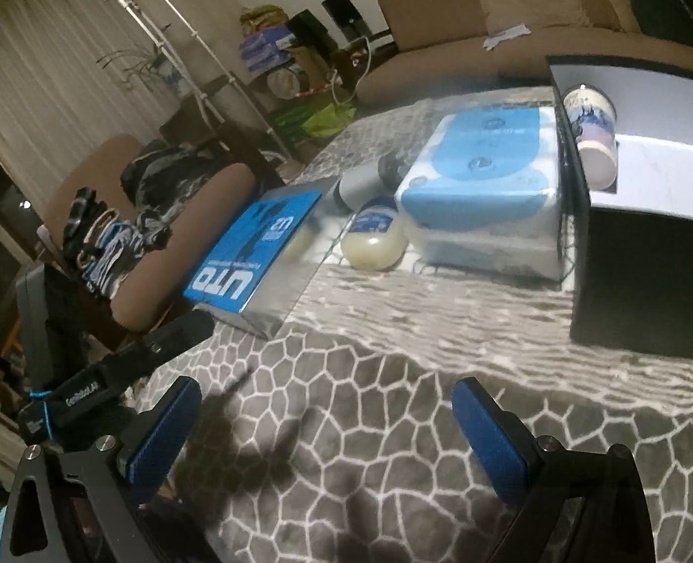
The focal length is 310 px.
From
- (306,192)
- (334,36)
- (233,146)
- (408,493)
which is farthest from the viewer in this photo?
(334,36)

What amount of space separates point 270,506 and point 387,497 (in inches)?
4.06

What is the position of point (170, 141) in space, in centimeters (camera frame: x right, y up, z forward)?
(-92.3, 75.3, 130.0)

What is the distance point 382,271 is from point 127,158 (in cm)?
145.6

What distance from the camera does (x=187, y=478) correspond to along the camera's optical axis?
0.249m

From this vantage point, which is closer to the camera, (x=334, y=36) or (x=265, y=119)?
(x=265, y=119)

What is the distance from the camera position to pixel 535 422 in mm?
156

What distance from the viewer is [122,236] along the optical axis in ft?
2.590

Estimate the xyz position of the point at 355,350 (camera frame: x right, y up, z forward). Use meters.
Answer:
(0.008, -0.062, 0.270)

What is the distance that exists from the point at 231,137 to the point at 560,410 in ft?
3.866

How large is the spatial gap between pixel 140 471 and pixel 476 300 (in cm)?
25.1

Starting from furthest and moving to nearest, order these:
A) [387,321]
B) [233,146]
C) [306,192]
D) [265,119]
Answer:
[265,119] > [233,146] > [306,192] > [387,321]

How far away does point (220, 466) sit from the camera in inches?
9.65

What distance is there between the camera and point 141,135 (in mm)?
1209

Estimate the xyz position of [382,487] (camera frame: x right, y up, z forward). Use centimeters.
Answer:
(2.7, -14.3, 17.7)

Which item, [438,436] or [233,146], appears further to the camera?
[233,146]

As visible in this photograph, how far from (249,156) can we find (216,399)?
0.974 m

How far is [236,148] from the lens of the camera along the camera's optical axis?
3.305 feet

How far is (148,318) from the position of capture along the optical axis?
2.581 ft

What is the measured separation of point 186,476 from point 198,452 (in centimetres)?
3.4

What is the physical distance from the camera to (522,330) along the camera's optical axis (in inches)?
7.99

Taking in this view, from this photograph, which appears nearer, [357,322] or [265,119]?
[357,322]

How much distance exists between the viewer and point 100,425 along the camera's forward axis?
0.136 m
